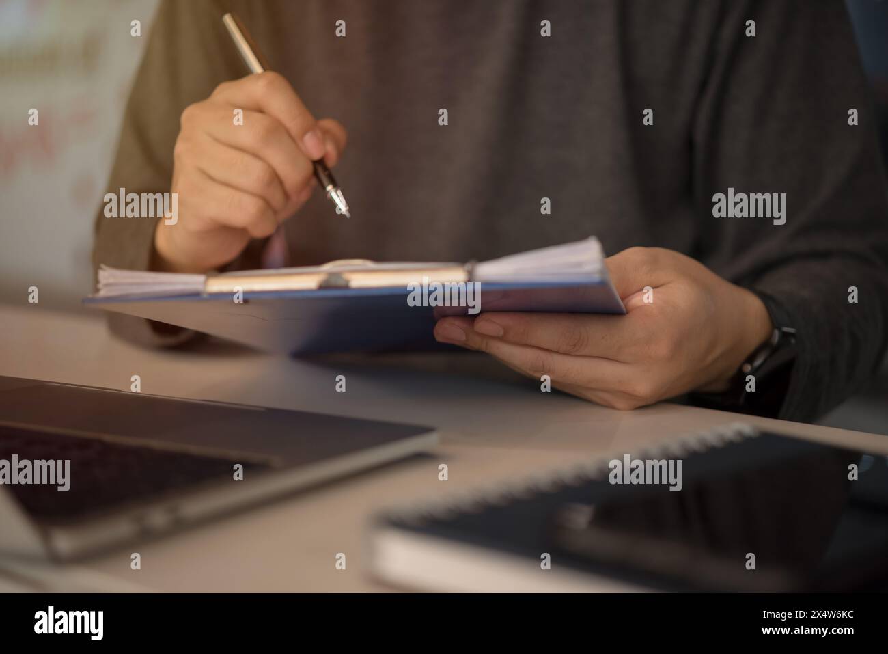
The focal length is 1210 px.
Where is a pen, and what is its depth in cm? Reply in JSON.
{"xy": [261, 67], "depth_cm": 59.4}
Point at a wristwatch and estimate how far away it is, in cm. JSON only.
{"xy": [760, 380], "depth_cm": 54.2}
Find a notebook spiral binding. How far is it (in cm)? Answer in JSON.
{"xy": [560, 478], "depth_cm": 39.4}
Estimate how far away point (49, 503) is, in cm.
36.3
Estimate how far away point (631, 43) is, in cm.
70.9
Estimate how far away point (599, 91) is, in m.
0.707
